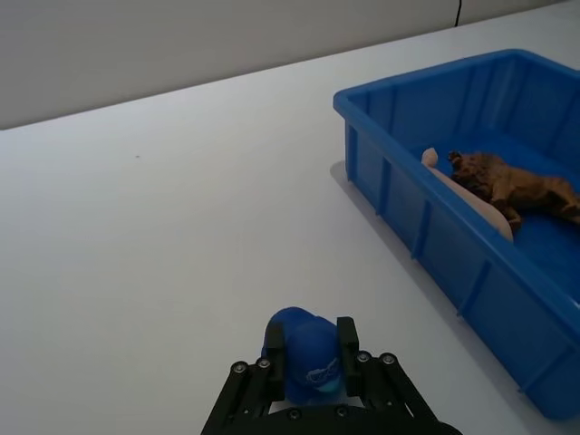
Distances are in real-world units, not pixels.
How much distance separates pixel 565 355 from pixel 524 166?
0.199 m

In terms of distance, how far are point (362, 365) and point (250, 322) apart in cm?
8.2

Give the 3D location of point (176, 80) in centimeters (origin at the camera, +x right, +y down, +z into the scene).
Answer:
(-14.2, -16.3, 43.9)

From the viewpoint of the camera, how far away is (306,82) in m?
0.434

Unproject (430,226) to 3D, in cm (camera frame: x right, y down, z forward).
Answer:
(7.9, 0.8, 20.4)

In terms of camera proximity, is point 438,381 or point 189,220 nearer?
point 438,381

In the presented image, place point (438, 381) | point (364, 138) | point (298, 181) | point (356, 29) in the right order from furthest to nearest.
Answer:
point (356, 29) > point (298, 181) > point (364, 138) > point (438, 381)

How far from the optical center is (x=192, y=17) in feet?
1.326

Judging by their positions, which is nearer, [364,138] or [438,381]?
[438,381]

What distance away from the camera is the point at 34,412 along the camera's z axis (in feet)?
0.590

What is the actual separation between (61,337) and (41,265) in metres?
0.065

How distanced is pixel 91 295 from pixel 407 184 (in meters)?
0.208

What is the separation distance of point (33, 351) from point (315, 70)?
40.5 centimetres

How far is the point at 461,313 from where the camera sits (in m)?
0.199

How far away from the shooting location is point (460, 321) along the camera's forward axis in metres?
0.206

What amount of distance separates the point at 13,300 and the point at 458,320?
277mm

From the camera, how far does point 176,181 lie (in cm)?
30.6

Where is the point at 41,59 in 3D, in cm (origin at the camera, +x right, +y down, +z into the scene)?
(-26.3, -16.0, 37.1)

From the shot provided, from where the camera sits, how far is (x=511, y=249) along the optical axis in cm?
14.9

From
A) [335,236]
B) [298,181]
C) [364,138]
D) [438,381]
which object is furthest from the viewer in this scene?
[298,181]

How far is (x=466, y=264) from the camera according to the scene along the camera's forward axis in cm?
18.3

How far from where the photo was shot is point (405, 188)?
0.215 metres
